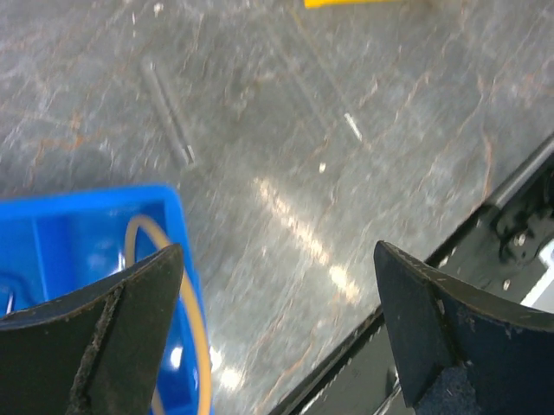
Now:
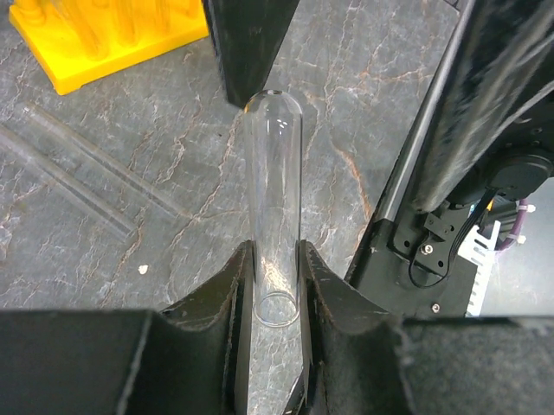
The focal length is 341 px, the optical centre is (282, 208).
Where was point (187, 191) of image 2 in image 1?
[369, 122]
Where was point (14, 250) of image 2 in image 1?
[245, 116]
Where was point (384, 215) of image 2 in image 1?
[495, 202]
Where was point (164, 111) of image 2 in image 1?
[373, 50]
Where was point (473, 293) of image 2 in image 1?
[536, 286]
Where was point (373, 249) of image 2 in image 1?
[478, 223]
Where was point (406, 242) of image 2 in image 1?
[506, 228]
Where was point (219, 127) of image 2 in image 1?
[407, 79]
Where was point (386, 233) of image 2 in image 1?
[492, 216]
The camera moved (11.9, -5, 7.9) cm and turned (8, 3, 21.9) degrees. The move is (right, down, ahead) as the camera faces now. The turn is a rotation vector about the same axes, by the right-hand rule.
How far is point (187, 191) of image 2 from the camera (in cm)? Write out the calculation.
In image 1: (369, 122)
Lens distortion: small
Without the rotation = (369, 122) rotated by (-8, -3, -21.9) degrees = (320, 149)
Shift in x = 320 - 187 = 133 px
Pixels from centre = 320 - 282 = 38 px
Depth = (focal length · move right - pixels from centre · move ahead) / shift = (341 · 11.9 - 38 · 7.9) / 133 = (4057.9 - 300.2) / 133 = 3757.7 / 133 = 28.3 cm
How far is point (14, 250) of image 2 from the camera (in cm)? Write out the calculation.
In image 1: (245, 116)
Lens distortion: small
Without the rotation = (245, 116) rotated by (-8, -3, -21.9) degrees = (206, 187)
Shift in x = 206 - 14 = 192 px
Pixels from centre = 206 - 282 = -76 px
Depth = (focal length · move right - pixels from centre · move ahead) / shift = (341 · 11.9 - (-76) · 7.9) / 192 = (4057.9 - (-600.4)) / 192 = 4658.3 / 192 = 24.3 cm
